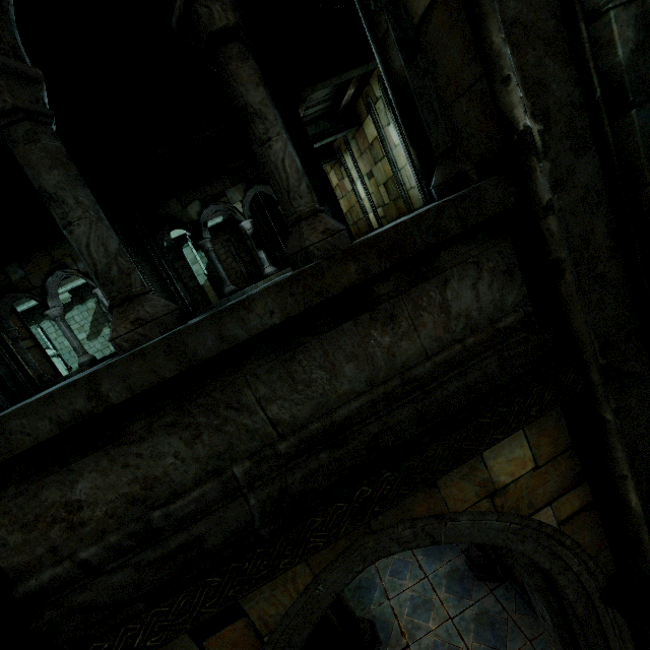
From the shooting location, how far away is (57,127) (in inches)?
202

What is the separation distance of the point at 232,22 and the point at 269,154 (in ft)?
1.78

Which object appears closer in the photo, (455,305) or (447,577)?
(455,305)

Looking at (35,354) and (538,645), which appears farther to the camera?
(35,354)

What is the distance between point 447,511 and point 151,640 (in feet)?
5.03

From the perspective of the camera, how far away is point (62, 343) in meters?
16.5

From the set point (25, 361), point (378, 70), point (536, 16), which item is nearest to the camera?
point (536, 16)

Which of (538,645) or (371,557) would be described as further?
(538,645)

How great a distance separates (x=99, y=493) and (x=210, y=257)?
5.95m

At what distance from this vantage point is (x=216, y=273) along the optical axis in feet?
22.6

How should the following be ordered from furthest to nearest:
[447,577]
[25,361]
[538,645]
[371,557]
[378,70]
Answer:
[378,70] > [25,361] > [447,577] > [538,645] > [371,557]

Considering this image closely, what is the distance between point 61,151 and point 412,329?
5.98 feet

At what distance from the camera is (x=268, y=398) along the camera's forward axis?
155 centimetres

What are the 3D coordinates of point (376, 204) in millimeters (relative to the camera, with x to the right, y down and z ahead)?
(1934, -4539, 12258)

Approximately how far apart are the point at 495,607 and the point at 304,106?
10.9 meters

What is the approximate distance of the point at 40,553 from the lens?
1.43m

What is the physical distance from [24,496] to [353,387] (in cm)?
151

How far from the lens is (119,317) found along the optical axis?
1494 mm

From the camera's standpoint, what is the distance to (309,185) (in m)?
1.68

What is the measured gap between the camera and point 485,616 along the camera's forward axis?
5141 mm

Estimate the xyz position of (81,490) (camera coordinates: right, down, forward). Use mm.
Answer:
(-1074, 729, 1436)

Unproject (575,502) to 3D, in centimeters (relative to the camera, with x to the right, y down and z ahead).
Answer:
(158, 112, 205)

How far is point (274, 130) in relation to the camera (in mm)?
1556
